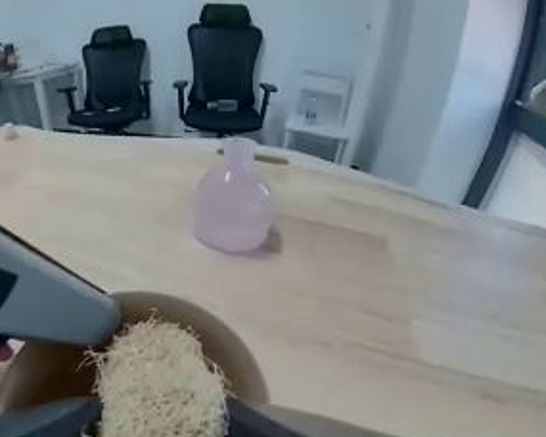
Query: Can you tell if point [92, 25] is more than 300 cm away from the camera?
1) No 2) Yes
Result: 1
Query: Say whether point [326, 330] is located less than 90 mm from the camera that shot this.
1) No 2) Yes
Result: 1
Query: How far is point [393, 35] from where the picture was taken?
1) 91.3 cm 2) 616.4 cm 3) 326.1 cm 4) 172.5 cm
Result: 4
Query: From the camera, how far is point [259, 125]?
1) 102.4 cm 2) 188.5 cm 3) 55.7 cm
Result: 2
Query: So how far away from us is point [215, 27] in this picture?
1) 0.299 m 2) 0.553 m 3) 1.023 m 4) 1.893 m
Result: 4
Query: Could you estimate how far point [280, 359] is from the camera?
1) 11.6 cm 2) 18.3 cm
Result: 2
